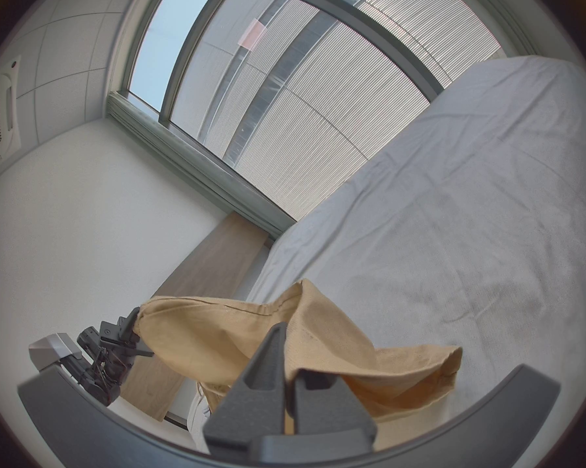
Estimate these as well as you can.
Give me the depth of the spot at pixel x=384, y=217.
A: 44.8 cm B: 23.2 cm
A

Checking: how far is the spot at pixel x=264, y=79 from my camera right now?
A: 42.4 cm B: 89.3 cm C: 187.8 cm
B

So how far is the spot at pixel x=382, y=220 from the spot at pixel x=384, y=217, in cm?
1.2 cm

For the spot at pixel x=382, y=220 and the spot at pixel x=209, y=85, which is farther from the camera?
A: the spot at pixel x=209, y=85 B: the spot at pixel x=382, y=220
A

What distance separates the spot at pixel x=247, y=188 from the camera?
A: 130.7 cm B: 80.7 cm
A

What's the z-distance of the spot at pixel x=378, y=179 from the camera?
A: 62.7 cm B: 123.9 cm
A

